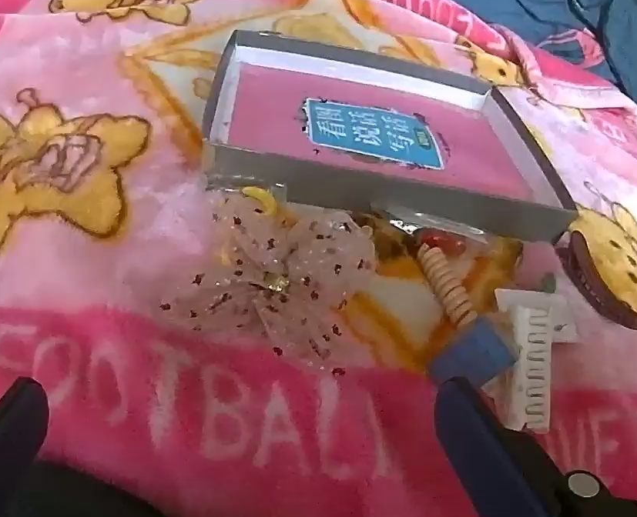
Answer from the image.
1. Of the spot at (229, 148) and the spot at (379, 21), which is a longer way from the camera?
spot at (379, 21)
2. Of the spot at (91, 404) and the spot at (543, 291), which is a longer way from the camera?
spot at (543, 291)
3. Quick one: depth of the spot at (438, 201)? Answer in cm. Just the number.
33.3
